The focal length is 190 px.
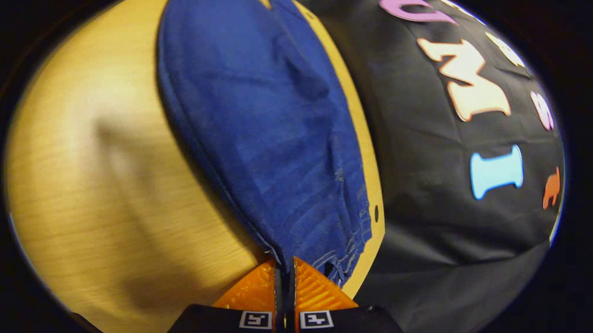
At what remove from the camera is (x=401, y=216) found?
627 millimetres

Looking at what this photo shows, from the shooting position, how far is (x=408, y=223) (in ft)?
2.014

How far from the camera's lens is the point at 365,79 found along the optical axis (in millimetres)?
578

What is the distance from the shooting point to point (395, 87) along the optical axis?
51.7 centimetres

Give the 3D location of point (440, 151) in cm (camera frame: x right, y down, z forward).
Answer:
(47.3, -6.6, 47.2)

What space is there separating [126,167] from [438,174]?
2.325 ft

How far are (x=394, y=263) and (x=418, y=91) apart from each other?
80.7cm

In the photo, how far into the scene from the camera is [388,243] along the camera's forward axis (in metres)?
0.678

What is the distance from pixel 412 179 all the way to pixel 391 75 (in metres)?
0.418

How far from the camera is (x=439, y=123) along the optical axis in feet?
1.485

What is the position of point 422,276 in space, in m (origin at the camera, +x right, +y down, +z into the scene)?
(0.585, 0.540, 0.545)

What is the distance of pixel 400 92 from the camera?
0.510m

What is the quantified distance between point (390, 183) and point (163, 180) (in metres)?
0.680

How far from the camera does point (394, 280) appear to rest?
611 mm

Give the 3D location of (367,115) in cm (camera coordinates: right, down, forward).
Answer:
(25.6, -20.9, 61.0)

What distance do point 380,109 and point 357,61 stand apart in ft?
0.773

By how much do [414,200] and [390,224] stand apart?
16.9 centimetres

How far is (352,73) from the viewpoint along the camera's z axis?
0.600 metres
